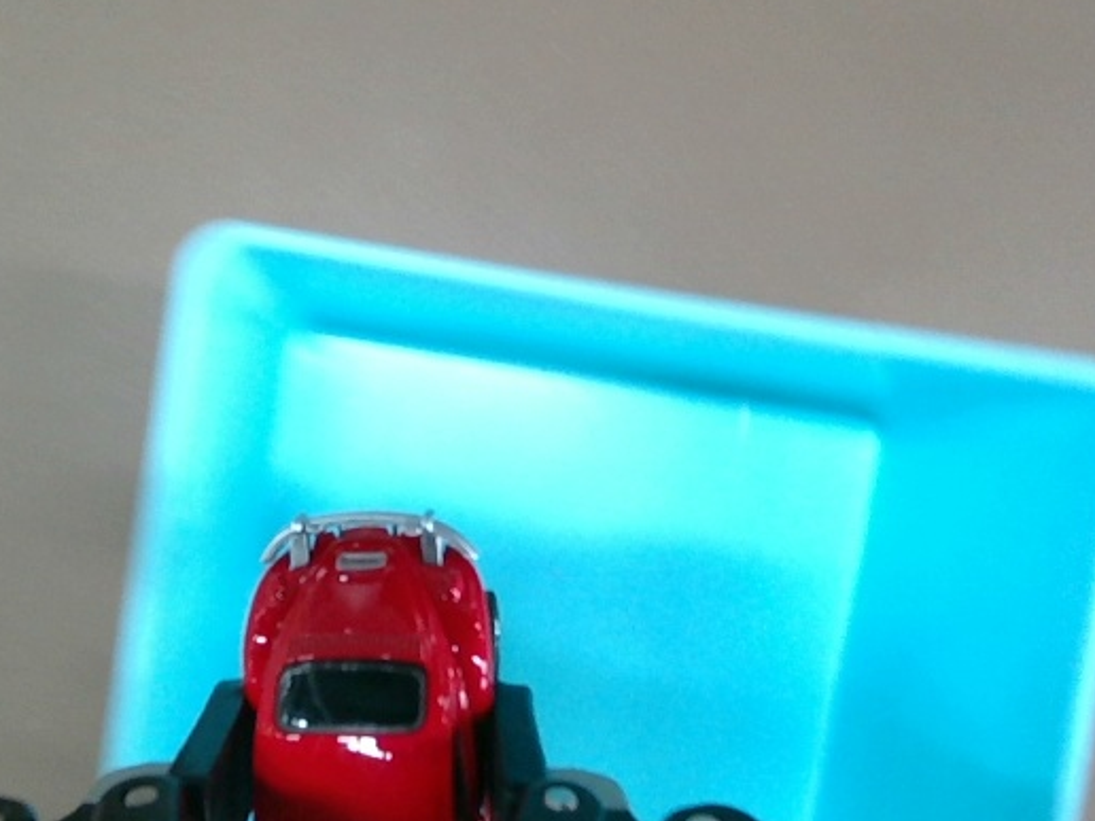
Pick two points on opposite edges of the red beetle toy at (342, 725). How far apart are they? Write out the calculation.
Actual size ≈ 3.9 cm
Endpoints: (257, 725), (487, 725)
Size in the image = 487 − 257 = 230 px
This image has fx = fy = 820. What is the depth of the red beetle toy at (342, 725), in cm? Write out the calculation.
Distance from the camera = focal length × actual size ÷ size in the image = 820 × 3.9 ÷ 230 = 13.9 cm
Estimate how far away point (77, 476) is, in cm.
30.0
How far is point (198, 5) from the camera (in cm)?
29.8
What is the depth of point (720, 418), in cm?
29.9
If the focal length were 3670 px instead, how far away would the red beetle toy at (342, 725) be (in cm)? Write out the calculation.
Distance from the camera = focal length × actual size ÷ size in the image = 3670 × 3.9 ÷ 230 = 62.2 cm
